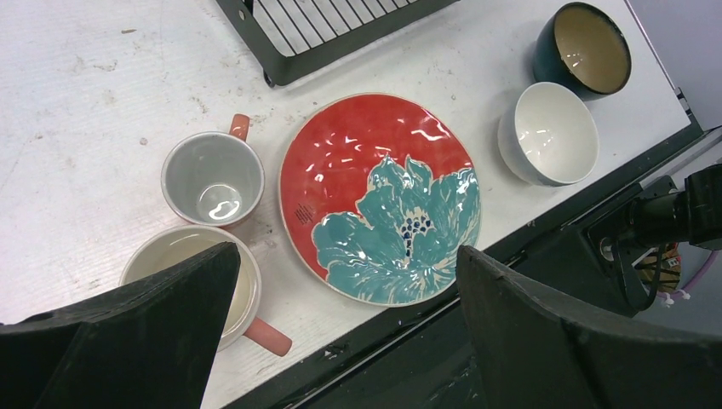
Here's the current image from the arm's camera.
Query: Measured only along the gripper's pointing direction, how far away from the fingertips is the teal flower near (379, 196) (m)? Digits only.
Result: 0.168
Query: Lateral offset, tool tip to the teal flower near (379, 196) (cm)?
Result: 2.4 right
